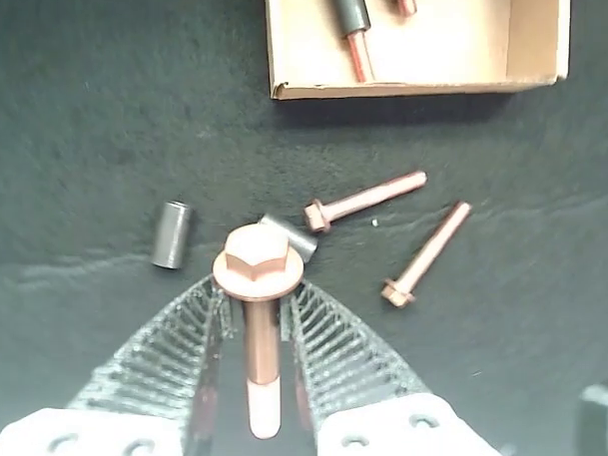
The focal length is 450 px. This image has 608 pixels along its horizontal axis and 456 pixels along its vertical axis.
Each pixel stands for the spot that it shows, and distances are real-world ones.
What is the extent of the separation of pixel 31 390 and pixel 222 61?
8.00 inches

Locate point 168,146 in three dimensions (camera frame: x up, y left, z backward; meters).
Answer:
(0.043, 0.071, -0.237)

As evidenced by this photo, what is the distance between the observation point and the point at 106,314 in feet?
0.802

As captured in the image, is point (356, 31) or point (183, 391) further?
point (356, 31)

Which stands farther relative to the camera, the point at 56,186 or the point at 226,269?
the point at 56,186

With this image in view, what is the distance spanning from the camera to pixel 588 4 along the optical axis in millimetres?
260

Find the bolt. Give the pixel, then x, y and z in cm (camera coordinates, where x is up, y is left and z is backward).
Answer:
[258,270], at (-1.1, 1.2, -11.4)

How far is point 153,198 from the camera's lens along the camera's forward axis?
9.42 inches

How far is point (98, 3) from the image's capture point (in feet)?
0.734

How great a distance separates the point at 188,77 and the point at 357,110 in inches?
3.62

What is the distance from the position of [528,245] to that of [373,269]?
95mm

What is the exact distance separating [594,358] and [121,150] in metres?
0.309

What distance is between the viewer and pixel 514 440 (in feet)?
0.951

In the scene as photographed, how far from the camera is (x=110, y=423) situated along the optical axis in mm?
73

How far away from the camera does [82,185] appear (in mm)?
234

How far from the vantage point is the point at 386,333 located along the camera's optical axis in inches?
10.57

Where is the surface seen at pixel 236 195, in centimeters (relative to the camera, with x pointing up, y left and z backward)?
(1.8, 3.7, -24.5)

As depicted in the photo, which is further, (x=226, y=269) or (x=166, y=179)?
(x=166, y=179)
